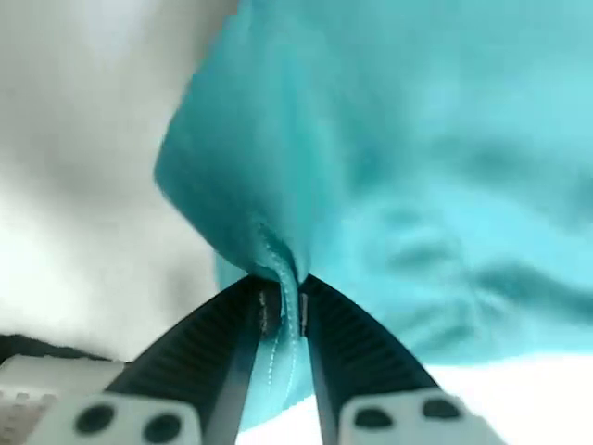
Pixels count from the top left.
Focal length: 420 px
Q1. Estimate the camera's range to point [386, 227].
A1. 140 mm.

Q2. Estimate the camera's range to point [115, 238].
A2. 148 mm.

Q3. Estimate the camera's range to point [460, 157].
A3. 127 mm.

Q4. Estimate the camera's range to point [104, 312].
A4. 164 mm.

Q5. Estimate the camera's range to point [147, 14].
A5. 113 mm.

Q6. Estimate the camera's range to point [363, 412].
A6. 75 mm.

